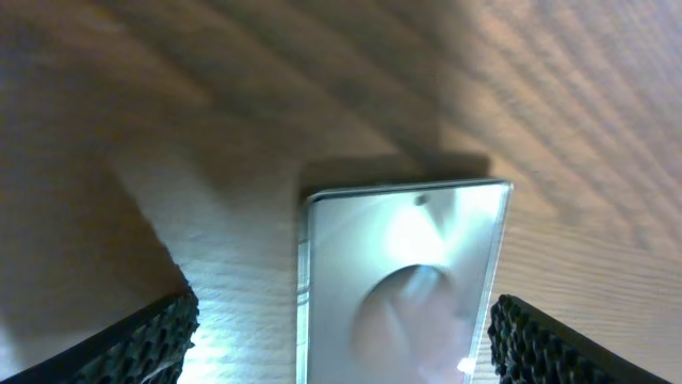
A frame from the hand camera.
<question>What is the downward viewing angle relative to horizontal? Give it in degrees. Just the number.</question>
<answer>59</answer>
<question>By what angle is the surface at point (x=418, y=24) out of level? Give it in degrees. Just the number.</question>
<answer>0</answer>
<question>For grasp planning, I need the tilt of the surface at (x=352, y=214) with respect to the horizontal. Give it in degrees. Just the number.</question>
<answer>5</answer>
